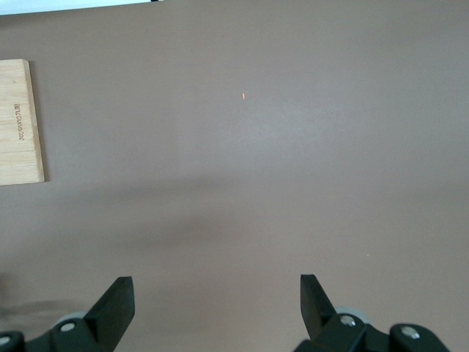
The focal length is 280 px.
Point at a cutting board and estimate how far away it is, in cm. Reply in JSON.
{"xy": [20, 148], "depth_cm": 54.9}
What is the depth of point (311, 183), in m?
0.57
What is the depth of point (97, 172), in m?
0.57
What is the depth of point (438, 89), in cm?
55.7
